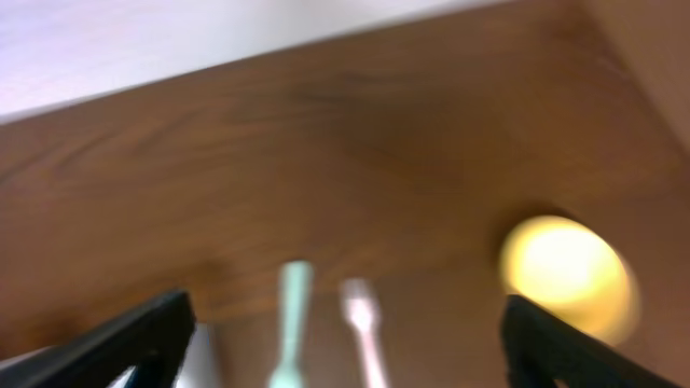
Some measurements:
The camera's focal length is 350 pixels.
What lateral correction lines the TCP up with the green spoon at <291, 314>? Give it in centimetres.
5.8 left

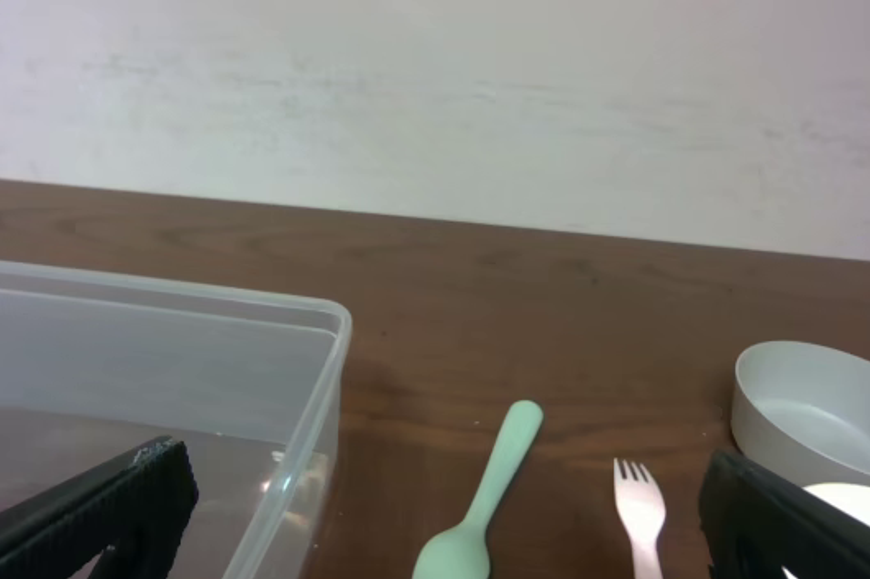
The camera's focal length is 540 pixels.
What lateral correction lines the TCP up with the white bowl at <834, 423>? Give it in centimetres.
27.0 right

